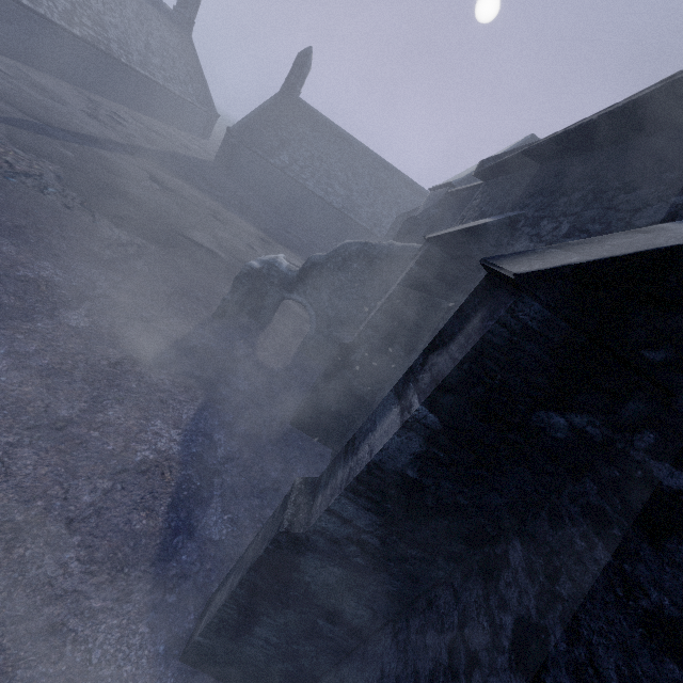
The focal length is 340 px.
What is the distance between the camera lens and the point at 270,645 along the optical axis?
3.25 meters

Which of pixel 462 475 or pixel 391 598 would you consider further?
pixel 391 598

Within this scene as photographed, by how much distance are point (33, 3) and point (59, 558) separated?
30662 millimetres

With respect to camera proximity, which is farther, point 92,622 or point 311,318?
point 311,318

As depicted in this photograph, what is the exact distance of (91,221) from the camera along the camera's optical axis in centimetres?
980

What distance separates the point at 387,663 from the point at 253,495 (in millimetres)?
3421

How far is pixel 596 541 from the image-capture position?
6.10ft

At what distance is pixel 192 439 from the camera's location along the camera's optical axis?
228 inches

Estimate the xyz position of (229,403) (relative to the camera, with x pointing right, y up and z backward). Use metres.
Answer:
(-2.28, -1.28, -7.00)

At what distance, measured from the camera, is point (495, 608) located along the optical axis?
2.14m

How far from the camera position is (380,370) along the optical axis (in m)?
6.85

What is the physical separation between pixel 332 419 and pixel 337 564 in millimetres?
4606

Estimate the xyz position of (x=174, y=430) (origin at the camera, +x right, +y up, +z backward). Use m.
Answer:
(-2.80, -1.49, -5.73)

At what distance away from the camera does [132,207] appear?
12312 millimetres

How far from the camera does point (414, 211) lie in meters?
23.2

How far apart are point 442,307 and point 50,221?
9.81 m

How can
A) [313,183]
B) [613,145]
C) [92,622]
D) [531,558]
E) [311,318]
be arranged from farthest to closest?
[313,183] → [311,318] → [613,145] → [92,622] → [531,558]

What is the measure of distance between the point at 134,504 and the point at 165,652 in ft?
5.56

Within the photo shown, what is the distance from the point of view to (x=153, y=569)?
13.2 feet

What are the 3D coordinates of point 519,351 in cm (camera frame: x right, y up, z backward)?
(101, -6, -195)

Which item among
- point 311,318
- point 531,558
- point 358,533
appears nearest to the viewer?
point 531,558

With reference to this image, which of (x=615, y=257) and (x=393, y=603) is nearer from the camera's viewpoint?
(x=615, y=257)

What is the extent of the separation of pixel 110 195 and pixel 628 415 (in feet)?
49.5
